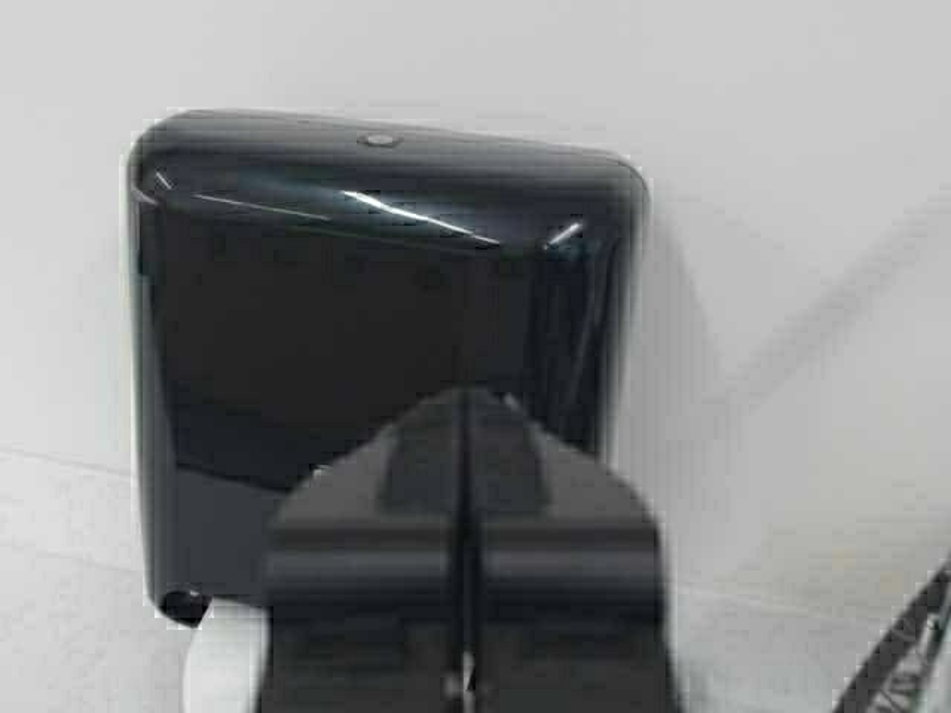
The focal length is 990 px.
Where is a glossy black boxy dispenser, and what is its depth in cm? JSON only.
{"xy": [381, 315], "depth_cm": 53.7}
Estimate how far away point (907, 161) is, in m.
0.610
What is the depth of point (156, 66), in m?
0.681
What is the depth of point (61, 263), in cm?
75.9
